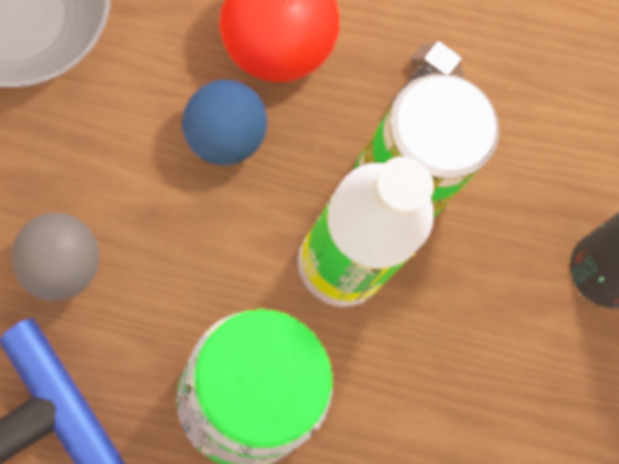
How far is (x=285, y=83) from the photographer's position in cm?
98.5

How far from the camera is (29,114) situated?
94.8cm

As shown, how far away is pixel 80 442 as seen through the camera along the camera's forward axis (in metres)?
0.872

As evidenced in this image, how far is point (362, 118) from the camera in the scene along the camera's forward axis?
98.8 cm

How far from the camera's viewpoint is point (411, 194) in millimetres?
783

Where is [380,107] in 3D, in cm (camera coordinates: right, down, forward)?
(4.9, -8.6, 99.2)

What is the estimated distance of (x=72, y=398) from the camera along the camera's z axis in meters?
0.879

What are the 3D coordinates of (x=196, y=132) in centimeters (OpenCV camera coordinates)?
(-7.3, -6.5, 91.9)

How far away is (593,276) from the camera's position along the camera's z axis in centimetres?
94.6

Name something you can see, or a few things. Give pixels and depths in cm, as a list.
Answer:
- bottle (367, 232): 81.5 cm
- jar (254, 389): 82.3 cm
- ball (225, 123): 91.2 cm

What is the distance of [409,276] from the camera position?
0.964m
